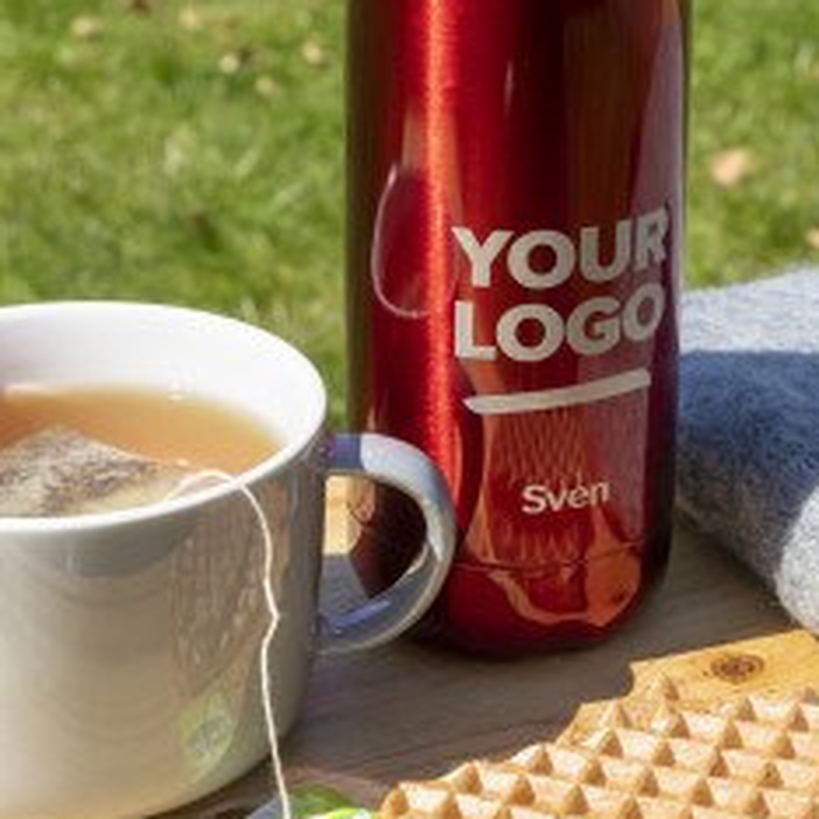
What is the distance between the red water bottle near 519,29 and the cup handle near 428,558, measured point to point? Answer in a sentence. The real-world distance between the red water bottle near 519,29 and the cup handle near 428,558 is approximately 11.1 centimeters.
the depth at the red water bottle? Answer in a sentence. The camera depth at the red water bottle is 82.4 centimeters.
